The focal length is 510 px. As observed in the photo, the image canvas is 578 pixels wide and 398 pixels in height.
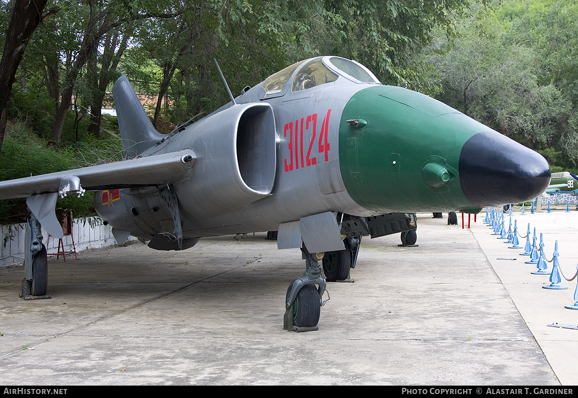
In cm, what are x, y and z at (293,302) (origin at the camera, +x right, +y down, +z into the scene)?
(5, 116, 576)

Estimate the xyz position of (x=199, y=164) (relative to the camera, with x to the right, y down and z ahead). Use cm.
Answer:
(-114, -44, 655)

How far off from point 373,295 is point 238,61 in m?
9.80

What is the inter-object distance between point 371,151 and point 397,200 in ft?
1.76

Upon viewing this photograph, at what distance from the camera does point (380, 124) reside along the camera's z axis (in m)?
4.93

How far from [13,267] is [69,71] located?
9957mm

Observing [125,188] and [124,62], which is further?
[124,62]

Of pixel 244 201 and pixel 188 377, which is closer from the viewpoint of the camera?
pixel 188 377

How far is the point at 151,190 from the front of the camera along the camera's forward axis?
837 cm

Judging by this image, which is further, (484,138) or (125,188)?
(125,188)

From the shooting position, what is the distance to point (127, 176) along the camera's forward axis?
717 cm

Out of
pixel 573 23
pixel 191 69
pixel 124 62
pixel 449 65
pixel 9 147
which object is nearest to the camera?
pixel 9 147

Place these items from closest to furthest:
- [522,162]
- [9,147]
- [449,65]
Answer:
[522,162]
[9,147]
[449,65]

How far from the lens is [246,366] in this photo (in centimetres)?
449

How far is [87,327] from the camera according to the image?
243 inches

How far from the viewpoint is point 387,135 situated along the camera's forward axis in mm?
4852

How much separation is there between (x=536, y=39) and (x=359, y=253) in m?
39.2

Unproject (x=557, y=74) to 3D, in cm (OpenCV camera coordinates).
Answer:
(2309, -1068, 4419)

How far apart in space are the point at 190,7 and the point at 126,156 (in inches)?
223

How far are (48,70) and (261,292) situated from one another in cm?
2160

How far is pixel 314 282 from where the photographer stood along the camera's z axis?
582 cm

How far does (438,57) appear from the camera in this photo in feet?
116

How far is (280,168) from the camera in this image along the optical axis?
589 centimetres
